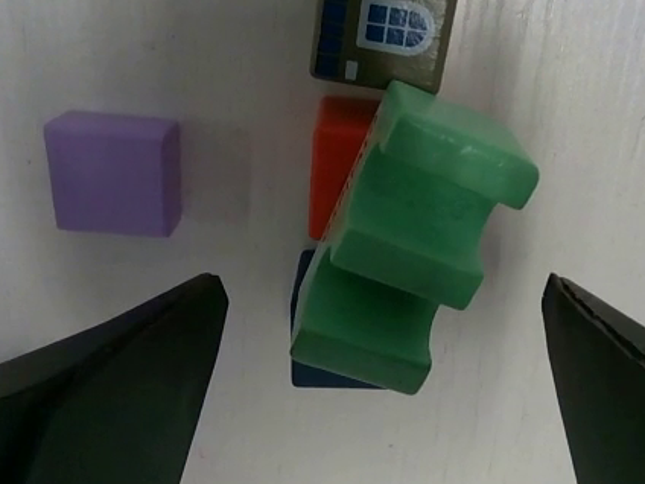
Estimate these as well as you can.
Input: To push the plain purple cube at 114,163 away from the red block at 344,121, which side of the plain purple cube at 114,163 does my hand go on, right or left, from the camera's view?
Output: Right
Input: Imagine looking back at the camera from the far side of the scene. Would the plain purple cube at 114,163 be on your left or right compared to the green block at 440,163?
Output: Right
